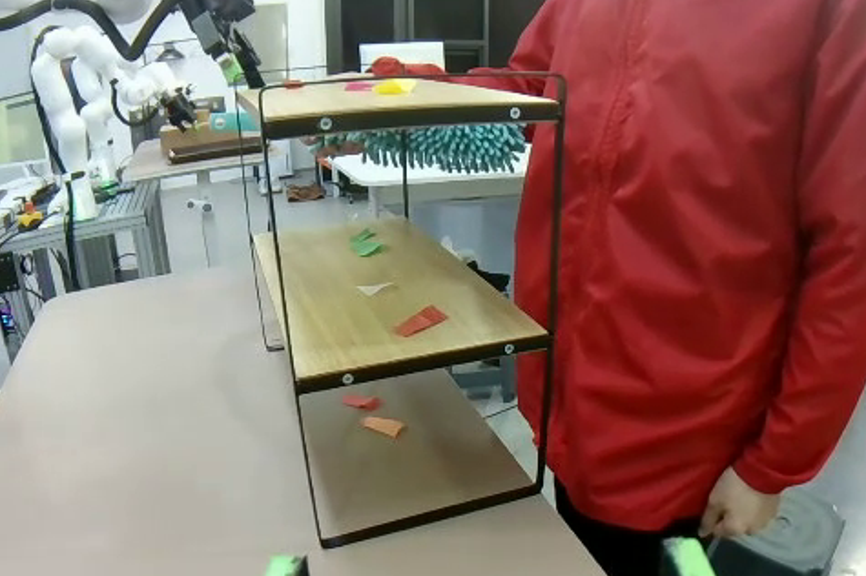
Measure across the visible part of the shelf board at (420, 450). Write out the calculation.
Actual size ≈ 19.3 cm
Endpoints: (311, 472), (496, 435)
Size in the image = √((496 − 311)² + (472 − 435)²) = 189 px
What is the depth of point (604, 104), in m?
0.57
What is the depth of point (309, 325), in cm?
53.8
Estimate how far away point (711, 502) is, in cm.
60.6
